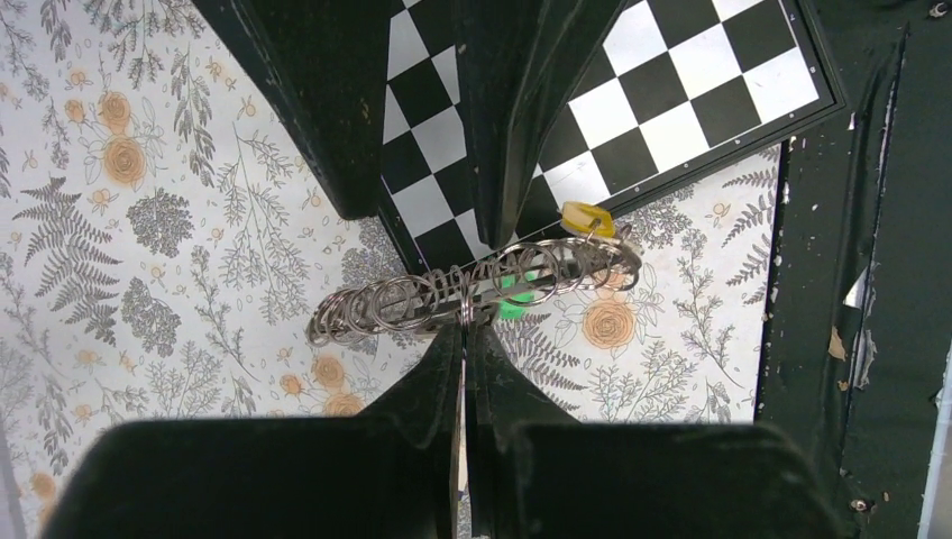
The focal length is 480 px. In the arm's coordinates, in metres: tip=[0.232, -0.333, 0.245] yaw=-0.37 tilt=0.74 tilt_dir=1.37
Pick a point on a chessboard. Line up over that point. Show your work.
Chessboard: at (708, 81)
Going straight down, the gripper lands at: (519, 257)
Gap right in the picture ≈ 0.124 m
Gap up in the picture ≈ 0.122 m
Picture right, in the arm's axes = (cos(yaw), sin(yaw)) = (cos(-0.37), sin(-0.37)) = (0.932, -0.362)
Picture up, in the arm's axes = (-sin(yaw), cos(yaw)) = (0.362, 0.932)
Move = gap right × picture right + gap up × picture up = 0.124 × (0.932, -0.362) + 0.122 × (0.362, 0.932) = (0.160, 0.069) m
New position = tip + move = (0.232, -0.333) + (0.160, 0.069) = (0.392, -0.264) m
Distance to move = √(0.160² + 0.069²) = 0.174 m
Lined up before the move (within 0.02 m)? 0.174 ≥ 0.02, so no
